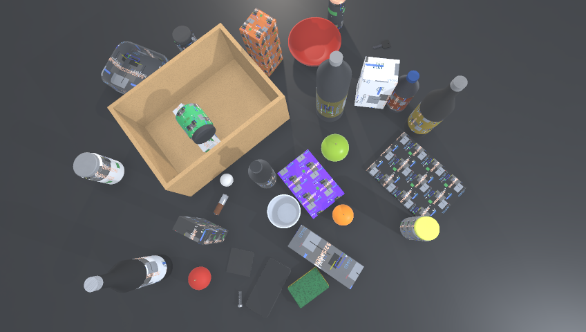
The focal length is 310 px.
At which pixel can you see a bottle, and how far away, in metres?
(332,87), 0.765 metres

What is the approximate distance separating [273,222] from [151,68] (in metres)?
0.691

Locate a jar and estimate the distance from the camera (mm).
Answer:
(419, 228), 779 mm

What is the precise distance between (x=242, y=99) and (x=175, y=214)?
427mm

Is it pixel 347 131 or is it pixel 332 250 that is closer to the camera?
pixel 332 250

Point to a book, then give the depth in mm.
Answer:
(310, 183), 940 mm

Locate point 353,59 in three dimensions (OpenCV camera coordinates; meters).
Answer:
(0.201, -0.354, 1.036)

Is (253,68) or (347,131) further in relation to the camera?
(347,131)

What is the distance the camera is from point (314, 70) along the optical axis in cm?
103.8

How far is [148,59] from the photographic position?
3.560 ft

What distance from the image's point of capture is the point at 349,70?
2.504 feet

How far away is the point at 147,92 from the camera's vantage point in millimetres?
914

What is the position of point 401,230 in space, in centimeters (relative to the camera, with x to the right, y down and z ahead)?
(31.2, 18.5, 89.6)

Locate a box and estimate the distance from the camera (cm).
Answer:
[325, 256], 84.6 cm

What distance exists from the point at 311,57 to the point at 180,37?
1.350 ft

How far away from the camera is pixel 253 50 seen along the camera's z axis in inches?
36.62

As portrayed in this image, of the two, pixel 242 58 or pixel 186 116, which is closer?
pixel 186 116

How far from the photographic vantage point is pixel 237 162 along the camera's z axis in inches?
39.08

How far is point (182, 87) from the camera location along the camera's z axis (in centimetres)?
100.1

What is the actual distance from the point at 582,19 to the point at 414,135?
2.249ft

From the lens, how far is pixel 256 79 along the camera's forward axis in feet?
3.184
